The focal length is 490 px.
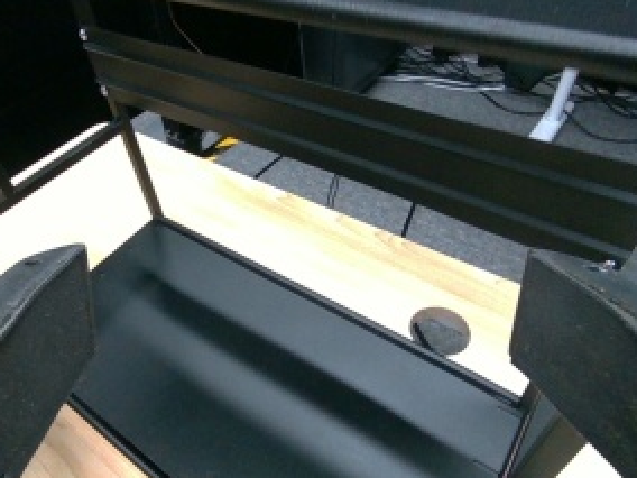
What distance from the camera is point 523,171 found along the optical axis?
0.236 metres

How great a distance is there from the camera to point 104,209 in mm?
538

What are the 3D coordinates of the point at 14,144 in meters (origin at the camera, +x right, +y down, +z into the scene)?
(-0.839, -0.261, 1.251)

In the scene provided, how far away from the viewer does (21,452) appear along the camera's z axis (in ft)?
0.219

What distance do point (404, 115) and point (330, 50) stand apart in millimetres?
1632

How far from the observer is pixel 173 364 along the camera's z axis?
38.3cm

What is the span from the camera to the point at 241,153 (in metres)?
1.882

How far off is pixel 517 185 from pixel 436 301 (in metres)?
0.214

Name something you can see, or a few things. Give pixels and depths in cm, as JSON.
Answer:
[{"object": "bottom tray", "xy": [279, 391], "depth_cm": 36.7}]

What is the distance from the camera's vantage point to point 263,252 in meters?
0.485

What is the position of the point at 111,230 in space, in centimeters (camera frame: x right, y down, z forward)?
(-22.8, -1.0, 51.4)

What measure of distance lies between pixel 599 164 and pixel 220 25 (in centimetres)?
166.7

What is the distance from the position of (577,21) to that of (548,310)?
0.066 meters

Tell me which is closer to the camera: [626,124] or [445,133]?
[445,133]

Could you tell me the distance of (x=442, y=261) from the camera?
475 mm

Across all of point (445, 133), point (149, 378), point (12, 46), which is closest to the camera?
point (445, 133)

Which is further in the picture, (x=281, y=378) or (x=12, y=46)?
(x=12, y=46)

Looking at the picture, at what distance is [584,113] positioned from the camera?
1.896 meters
